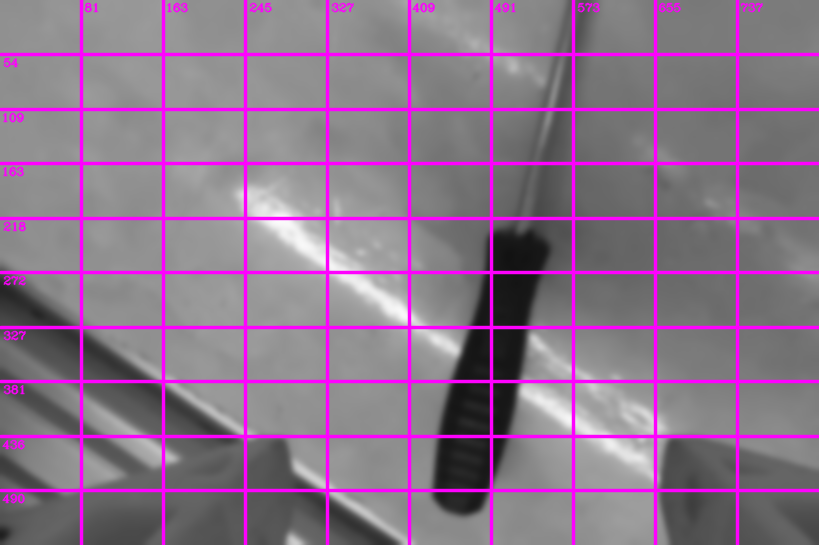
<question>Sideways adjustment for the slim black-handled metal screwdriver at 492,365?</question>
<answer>0.4 cm right.</answer>
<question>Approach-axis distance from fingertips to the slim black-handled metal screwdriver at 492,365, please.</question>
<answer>Approx. 5.0 cm.</answer>
